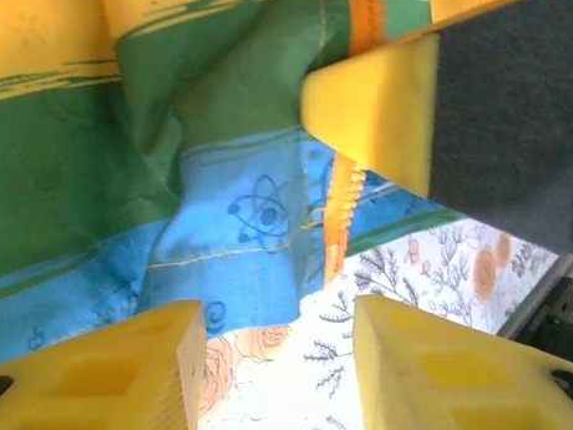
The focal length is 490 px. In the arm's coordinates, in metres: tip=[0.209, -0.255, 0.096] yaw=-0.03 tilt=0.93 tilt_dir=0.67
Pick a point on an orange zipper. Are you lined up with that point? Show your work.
Orange zipper: at (340, 208)
Where the gripper would land if lowered vertically: (150, 288)
Error right in the picture ≈ 0.042 m
Error up in the picture ≈ 0.020 m
Picture right, in the arm's axes = (cos(yaw), sin(yaw)) = (cos(-0.03), sin(-0.03)) = (1.000, -0.030)
Picture up, in the arm's axes = (-sin(yaw), cos(yaw)) = (0.030, 1.000)
Move = error right * picture right + error up * picture up = 0.042 * (1.000, -0.030) + 0.020 * (0.030, 1.000) = (0.043, 0.019) m
Goal = tip + move = (0.209, -0.255) + (0.043, 0.019) = (0.252, -0.236) m
Length of the move = sqrt(0.043^2 + 0.019^2) = 0.047 m
Lined up (within 0.02 m)? 0.047 >= 0.02, so no
